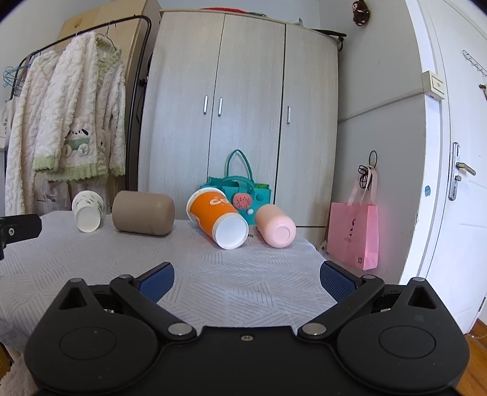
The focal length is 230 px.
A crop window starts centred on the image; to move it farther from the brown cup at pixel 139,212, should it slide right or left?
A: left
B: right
B
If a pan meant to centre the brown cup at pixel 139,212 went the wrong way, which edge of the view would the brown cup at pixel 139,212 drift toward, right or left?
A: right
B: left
B
